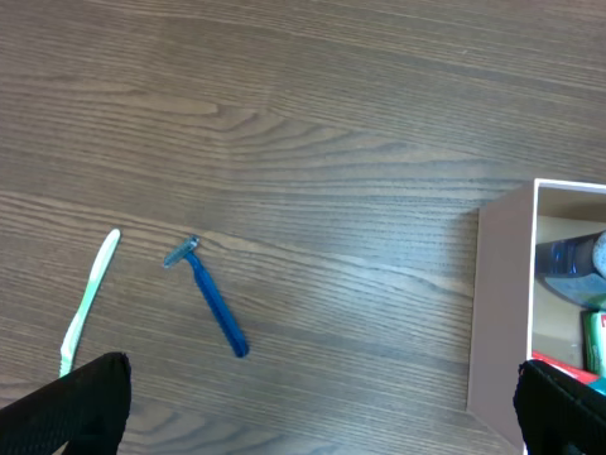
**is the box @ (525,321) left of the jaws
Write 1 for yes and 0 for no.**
0

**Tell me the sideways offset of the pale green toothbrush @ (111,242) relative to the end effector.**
Left by 7.7 inches

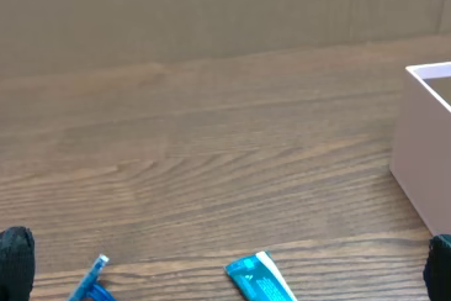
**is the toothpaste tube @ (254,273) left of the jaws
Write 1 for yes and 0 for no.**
0

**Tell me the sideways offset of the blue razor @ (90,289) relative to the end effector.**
Left by 3.8 inches

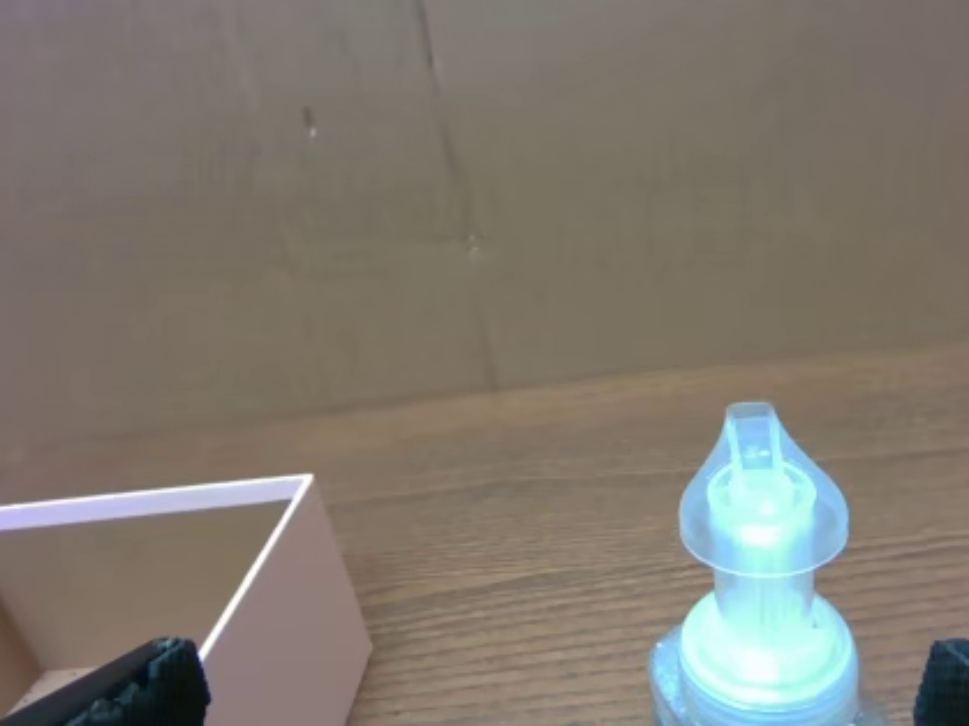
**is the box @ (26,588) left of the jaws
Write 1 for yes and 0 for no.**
1

